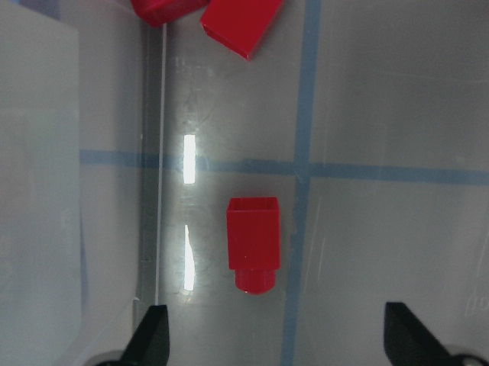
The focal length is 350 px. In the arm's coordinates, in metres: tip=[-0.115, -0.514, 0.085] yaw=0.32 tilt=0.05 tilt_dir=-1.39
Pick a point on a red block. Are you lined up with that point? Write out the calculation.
Red block: at (254, 244)
Where the gripper would land: (268, 268)
Offset right in the picture: about -0.009 m
Offset up in the picture: about 0.015 m
Picture right, in the arm's axes = (cos(yaw), sin(yaw)) = (cos(0.32), sin(0.32)) = (0.949, 0.315)
Picture up, in the arm's axes = (-sin(yaw), cos(yaw)) = (-0.315, 0.949)
Move = offset right * picture right + offset up * picture up = -0.009 * (0.949, 0.315) + 0.015 * (-0.315, 0.949) = (-0.013, 0.011) m
New position = tip + move = (-0.115, -0.514) + (-0.013, 0.011) = (-0.128, -0.503) m
Distance to move = sqrt((-0.013)^2 + 0.011^2) = 0.017 m
Lined up (within 0.02 m)? 0.017 < 0.02, so yes
